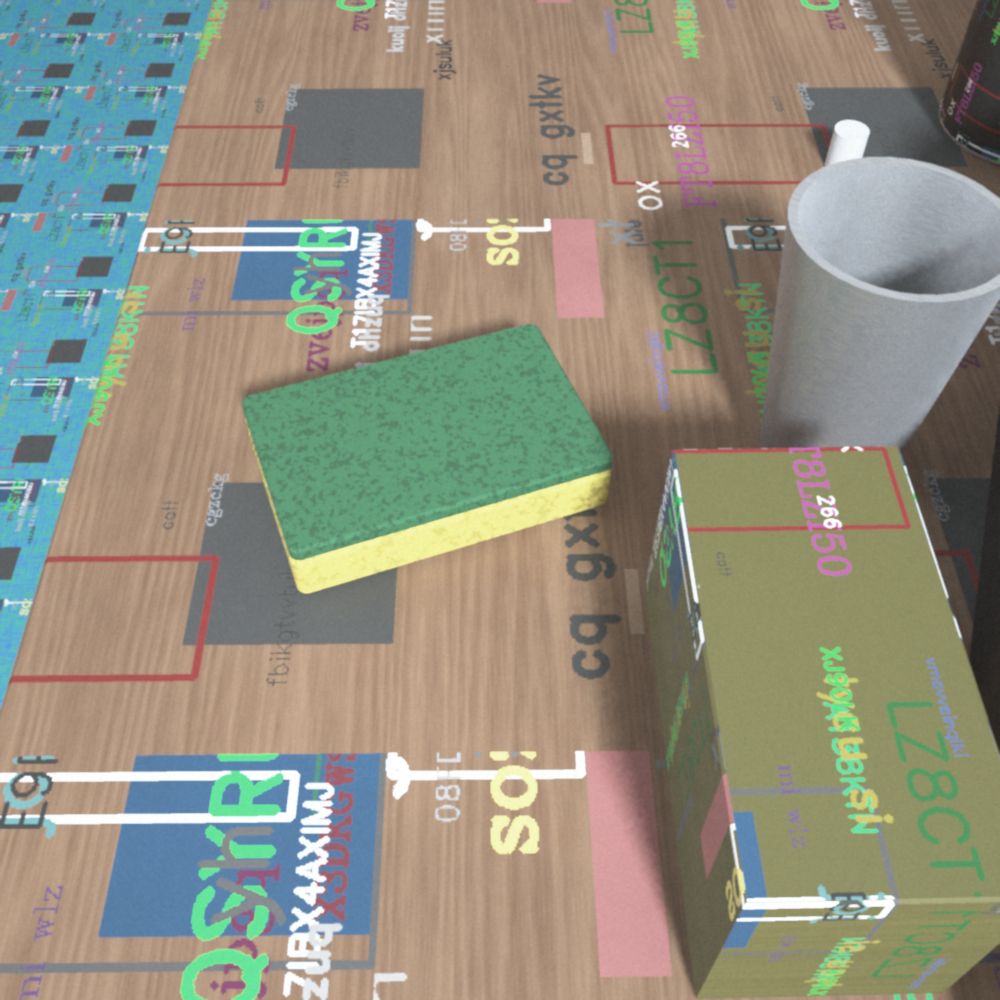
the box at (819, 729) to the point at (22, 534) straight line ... 1217 mm
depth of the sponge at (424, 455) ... 363 mm
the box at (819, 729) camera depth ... 252 mm
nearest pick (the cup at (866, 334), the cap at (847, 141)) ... The cup
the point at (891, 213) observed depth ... 352 mm
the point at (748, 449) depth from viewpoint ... 305 mm
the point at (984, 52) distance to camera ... 478 mm
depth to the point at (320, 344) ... 431 mm
